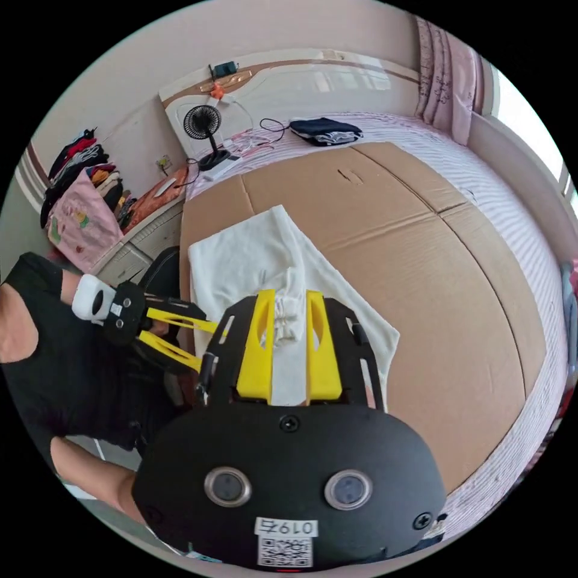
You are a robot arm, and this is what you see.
Q: Find the difference in distance from the camera, the surface at (224, 266) versus the surface at (392, 369). Use mm.
A: 182 mm farther.
Q: Could you estimate how far the surface at (205, 169) is from the camera? Use mm.
A: About 883 mm.
Q: The surface at (138, 270) closer than 1000 mm to the lens? Write 1 for yes and 0 for no.
A: 0
